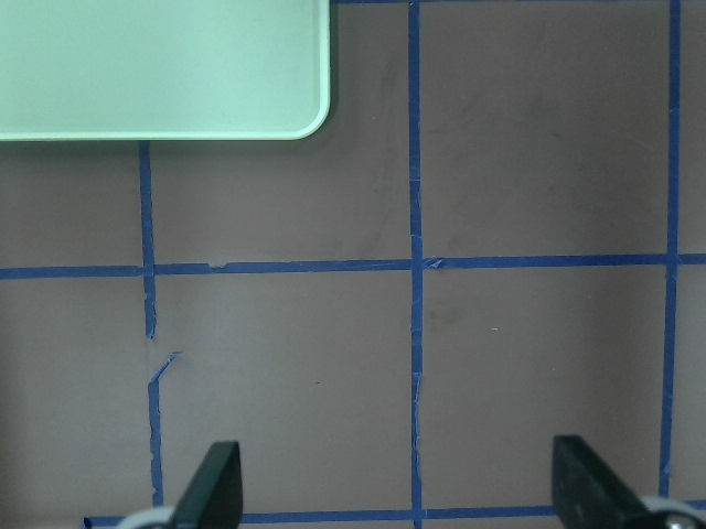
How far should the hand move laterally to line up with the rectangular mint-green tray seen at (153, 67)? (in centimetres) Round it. It comes to 19 cm to the left.
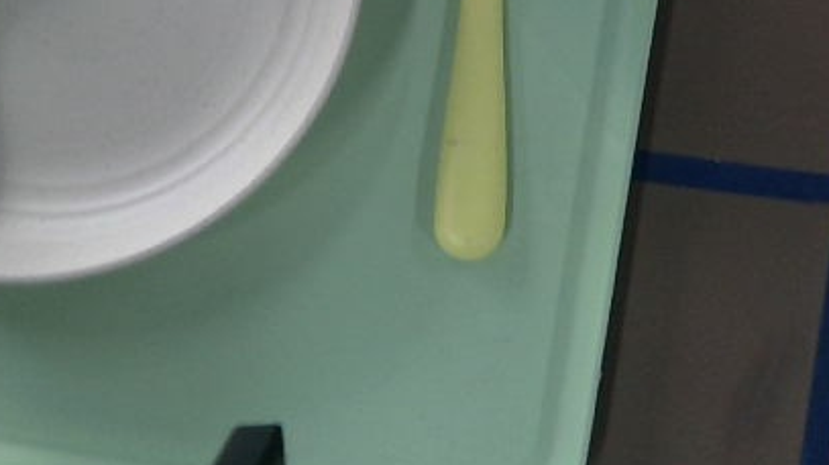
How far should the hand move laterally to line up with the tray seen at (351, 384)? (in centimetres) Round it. It comes to 6 cm to the left.
